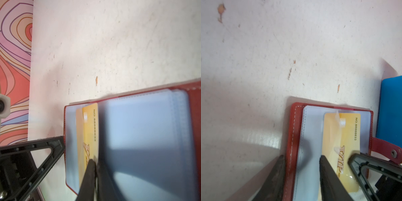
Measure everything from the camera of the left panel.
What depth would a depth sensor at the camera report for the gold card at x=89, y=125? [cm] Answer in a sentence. I'd estimate 10.4 centimetres.
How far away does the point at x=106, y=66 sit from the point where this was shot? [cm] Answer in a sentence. It's about 11.3 centimetres away.
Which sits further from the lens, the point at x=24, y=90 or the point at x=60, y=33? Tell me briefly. the point at x=24, y=90
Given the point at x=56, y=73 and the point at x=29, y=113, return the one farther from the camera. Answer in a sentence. The point at x=29, y=113 is more distant.
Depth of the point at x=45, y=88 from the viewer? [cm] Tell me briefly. Around 28.0 centimetres.
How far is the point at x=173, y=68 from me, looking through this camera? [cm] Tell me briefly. Depth: 6.9 centimetres.
